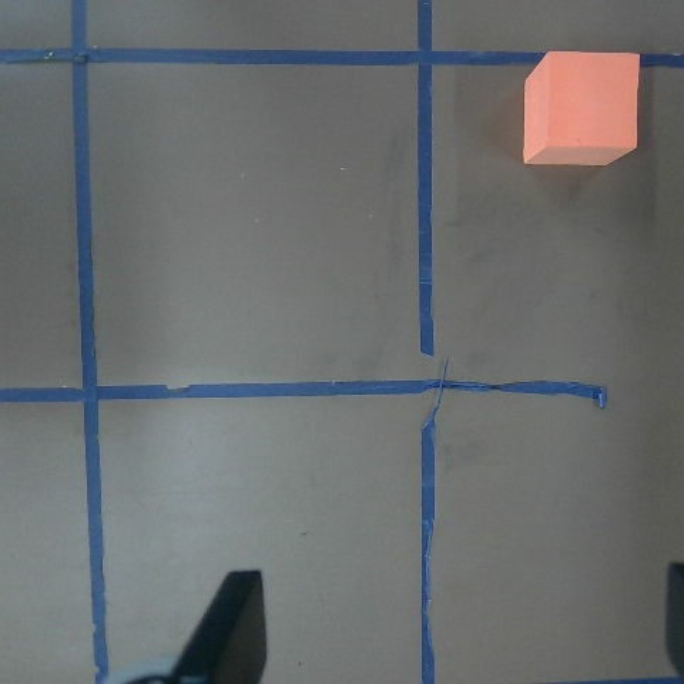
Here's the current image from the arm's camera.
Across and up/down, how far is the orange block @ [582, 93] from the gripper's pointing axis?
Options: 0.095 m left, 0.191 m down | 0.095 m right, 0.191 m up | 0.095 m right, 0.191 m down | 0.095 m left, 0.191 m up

0.095 m right, 0.191 m up

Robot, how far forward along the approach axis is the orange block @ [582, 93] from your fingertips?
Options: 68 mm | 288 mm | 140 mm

288 mm

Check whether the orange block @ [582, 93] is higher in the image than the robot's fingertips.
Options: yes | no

yes

